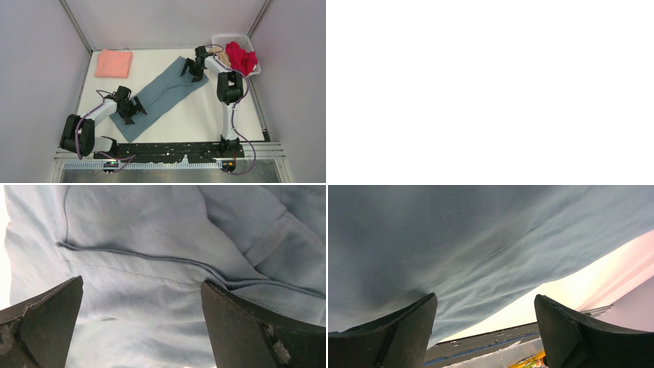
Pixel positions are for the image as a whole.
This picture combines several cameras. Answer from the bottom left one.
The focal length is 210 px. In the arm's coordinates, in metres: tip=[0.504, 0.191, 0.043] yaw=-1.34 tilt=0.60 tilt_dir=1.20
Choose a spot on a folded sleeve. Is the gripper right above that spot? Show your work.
Folded sleeve: pixel (181, 239)
Going straight down, the gripper lands at: (149, 274)
Error right in the image ≈ 0.020 m
Error up in the image ≈ 0.032 m
Image right, in the arm's axes = (cos(yaw), sin(yaw)) = (cos(-1.34), sin(-1.34)) = (0.229, -0.973)
Image up, in the arm's axes = (-sin(yaw), cos(yaw)) = (0.973, 0.229)
Move = error right × image right + error up × image up = 0.020 × (0.229, -0.973) + 0.032 × (0.973, 0.229) = (0.036, -0.012) m
Goal = tip + move = (0.504, 0.191) + (0.036, -0.012) = (0.540, 0.179) m
Length of the move = √(0.036² + (-0.012)²) = 0.038 m
Lined up (within 0.02 m)? 0.038 ≥ 0.02, so no
